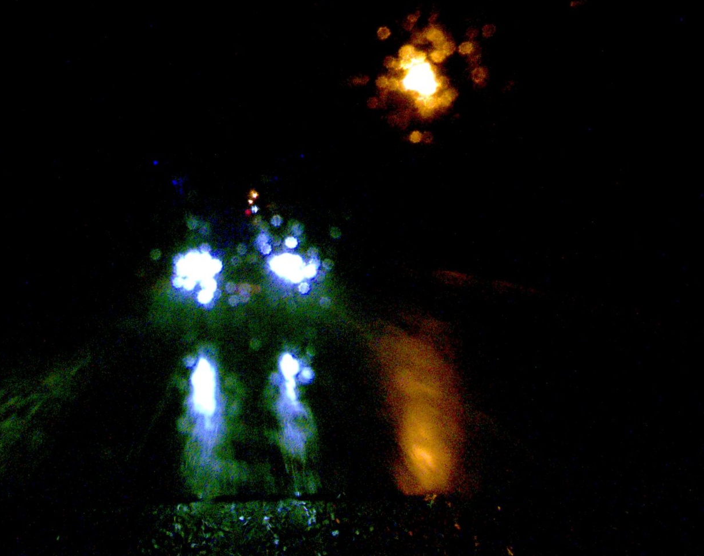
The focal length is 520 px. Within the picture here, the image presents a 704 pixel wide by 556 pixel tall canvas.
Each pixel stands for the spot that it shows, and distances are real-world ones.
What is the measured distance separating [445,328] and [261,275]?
3.02 meters

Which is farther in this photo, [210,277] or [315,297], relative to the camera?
[315,297]

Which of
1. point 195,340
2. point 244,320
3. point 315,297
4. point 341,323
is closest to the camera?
point 195,340

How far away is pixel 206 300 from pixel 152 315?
1.95 m

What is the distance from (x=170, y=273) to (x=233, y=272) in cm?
969

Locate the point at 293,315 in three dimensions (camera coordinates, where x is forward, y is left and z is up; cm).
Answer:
(922, 100, -67)

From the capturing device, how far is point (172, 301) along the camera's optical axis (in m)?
11.1

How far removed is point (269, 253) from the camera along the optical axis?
9.37 metres

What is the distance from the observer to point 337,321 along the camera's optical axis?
8.91m

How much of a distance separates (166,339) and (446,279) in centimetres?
985

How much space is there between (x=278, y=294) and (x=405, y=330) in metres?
2.14

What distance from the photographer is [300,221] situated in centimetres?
6146

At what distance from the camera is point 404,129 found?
21.1 m

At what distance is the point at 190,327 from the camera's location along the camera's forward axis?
8.48 m

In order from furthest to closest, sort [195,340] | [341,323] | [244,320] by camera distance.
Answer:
[341,323], [244,320], [195,340]

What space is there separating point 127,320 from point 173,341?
1656mm

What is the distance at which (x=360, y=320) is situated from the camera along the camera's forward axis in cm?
908

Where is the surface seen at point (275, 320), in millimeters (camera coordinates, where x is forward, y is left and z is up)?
(8778, 1256, -724)

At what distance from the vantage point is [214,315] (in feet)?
31.0

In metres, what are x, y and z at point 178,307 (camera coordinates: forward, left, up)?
(10.39, 3.49, -0.62)

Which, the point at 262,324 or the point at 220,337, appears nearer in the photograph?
the point at 220,337

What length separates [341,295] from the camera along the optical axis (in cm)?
1208

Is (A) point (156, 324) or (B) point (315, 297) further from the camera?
(B) point (315, 297)
